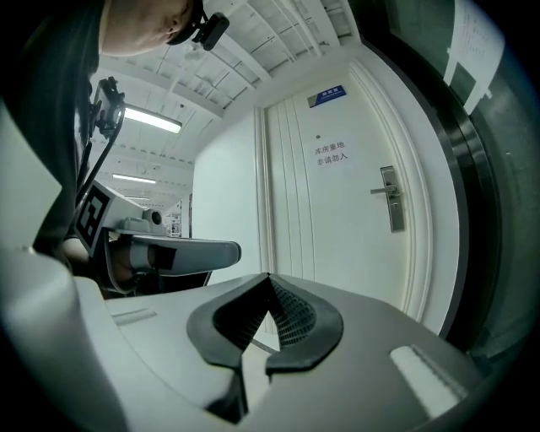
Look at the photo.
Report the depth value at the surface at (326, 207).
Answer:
About 0.69 m
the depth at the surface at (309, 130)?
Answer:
About 0.77 m
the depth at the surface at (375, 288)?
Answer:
About 0.48 m
